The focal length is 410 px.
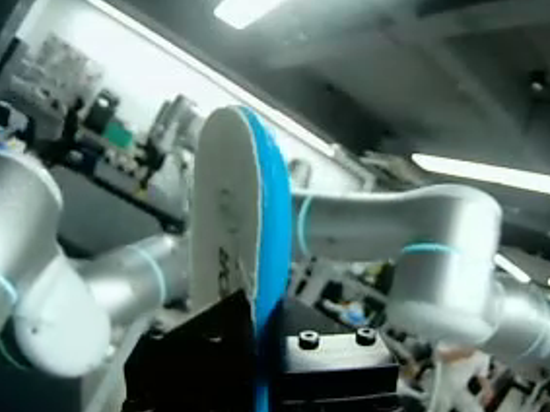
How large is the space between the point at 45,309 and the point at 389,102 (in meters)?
4.508

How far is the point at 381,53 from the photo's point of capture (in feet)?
11.769

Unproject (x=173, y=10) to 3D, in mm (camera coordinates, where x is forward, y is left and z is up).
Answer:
(4356, 1196, 2284)

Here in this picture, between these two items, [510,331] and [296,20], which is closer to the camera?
[510,331]

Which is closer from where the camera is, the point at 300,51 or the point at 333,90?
the point at 300,51

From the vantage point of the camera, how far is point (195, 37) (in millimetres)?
4492

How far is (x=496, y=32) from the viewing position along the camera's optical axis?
2.519 m

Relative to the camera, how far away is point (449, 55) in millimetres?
2924

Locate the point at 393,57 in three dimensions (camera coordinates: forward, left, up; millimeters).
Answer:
(3534, -1118, 1354)

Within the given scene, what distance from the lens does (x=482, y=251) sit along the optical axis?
44.3cm

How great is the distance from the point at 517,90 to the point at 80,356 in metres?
3.653

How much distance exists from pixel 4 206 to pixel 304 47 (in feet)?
12.972

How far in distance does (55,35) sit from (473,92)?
4.636 meters

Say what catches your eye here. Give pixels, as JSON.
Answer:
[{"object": "insole", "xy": [253, 257]}]

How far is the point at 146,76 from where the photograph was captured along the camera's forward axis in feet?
15.154

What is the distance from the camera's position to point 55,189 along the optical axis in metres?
0.341

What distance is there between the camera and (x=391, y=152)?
5.224 m
